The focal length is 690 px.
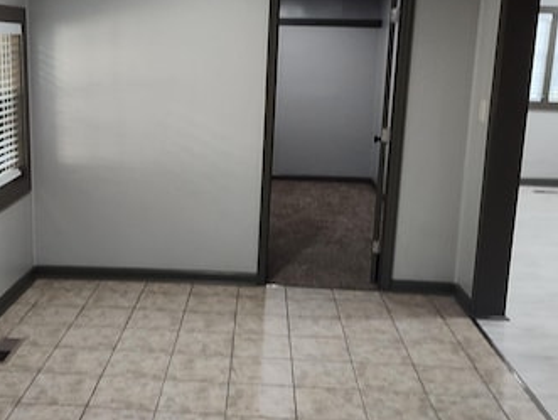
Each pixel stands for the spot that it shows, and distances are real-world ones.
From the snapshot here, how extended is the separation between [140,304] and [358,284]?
159 centimetres

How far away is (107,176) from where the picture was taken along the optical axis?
15.6 ft

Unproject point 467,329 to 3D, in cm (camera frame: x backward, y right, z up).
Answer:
(-440, 114, -73)

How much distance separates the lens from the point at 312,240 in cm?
613

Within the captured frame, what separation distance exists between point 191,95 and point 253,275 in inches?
53.3

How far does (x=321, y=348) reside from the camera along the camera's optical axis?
4021 mm

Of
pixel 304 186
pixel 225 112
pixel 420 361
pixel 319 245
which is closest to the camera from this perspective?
pixel 420 361

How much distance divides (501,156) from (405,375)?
58.4 inches

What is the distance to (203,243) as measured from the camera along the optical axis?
16.1 ft

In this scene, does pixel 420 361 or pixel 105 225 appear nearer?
pixel 420 361

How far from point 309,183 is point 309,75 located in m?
1.33

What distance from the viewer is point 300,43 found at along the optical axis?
334 inches

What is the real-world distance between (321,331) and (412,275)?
40.0 inches

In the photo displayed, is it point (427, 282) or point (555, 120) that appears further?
point (555, 120)

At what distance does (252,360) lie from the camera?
381 centimetres

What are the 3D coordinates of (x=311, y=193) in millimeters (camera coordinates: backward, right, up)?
(-8087, 358, 197)

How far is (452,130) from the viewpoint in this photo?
4768 millimetres

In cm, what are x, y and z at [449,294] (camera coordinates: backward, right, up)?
(-498, 117, -58)

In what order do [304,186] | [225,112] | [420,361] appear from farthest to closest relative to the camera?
[304,186] > [225,112] > [420,361]

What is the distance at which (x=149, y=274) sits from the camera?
4949mm

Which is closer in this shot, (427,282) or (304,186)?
(427,282)

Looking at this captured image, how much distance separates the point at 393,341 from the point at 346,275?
1.12 metres

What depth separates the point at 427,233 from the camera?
16.1 feet
